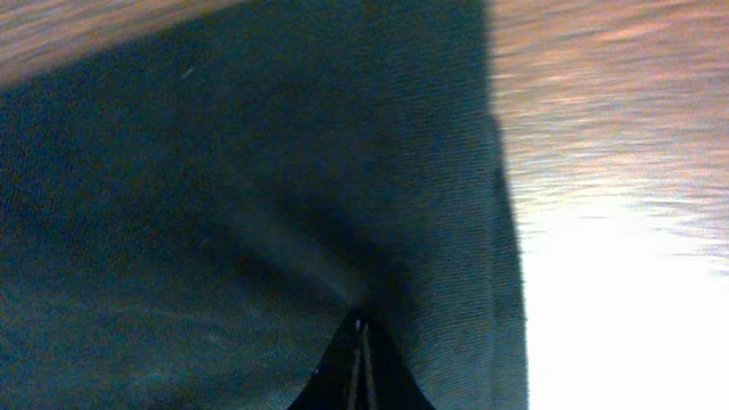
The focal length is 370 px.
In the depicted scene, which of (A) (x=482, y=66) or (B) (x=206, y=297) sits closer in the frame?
(A) (x=482, y=66)

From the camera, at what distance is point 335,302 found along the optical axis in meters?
0.096

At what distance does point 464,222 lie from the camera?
0.288ft

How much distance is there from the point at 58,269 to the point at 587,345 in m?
0.145

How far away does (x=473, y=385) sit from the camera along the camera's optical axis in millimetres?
98

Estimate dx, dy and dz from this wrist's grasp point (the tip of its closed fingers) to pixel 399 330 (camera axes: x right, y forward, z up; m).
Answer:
(0.010, 0.001, 0.002)

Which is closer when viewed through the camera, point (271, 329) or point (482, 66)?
point (482, 66)

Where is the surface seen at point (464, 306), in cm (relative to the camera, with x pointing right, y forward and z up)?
(2.6, 9.3, -2.6)

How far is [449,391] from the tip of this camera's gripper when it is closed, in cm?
2.9

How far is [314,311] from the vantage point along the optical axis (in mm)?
98

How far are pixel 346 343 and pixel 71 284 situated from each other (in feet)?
0.278

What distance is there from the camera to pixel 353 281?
0.308 feet

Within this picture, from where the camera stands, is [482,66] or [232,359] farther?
[232,359]

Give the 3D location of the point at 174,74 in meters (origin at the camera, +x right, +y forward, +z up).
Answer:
(-0.044, 0.087, 0.031)

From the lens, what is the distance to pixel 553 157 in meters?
0.082

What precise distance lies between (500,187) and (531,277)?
0.079ft

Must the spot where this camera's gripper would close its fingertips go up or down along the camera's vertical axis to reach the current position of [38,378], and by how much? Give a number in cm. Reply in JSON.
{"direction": "down", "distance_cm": 2.0}

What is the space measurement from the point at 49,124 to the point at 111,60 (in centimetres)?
2.5

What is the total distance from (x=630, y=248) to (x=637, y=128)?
0.028 m

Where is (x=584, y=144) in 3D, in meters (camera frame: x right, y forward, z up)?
(0.049, 0.081, 0.013)

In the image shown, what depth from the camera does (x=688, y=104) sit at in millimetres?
77

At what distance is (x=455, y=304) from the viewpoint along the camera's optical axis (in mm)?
93

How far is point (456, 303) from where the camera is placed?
9.3 cm

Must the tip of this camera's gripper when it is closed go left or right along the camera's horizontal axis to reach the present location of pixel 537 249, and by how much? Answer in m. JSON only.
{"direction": "right", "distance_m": 0.042}

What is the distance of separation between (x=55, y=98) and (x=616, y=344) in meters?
0.154
